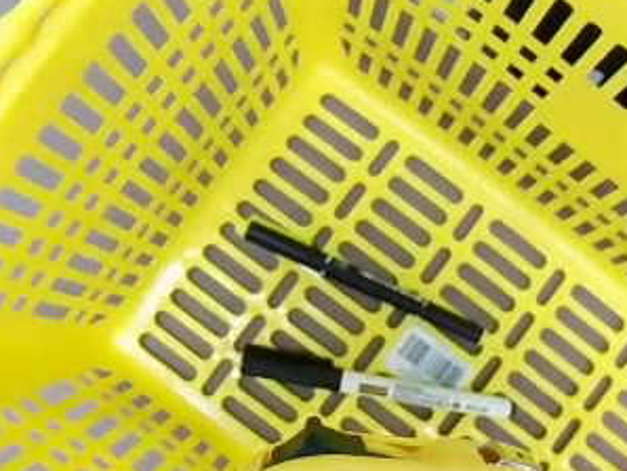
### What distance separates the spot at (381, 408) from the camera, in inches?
Its depth is about 15 inches.

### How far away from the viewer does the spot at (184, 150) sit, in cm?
The spot at (184, 150) sits about 32 centimetres away.

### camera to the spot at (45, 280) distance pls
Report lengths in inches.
The camera is 11 inches from the spot at (45, 280).

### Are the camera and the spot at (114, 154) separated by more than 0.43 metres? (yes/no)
no

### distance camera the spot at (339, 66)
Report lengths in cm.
Maybe 38 centimetres.

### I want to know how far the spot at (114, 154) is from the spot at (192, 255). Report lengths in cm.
11 centimetres

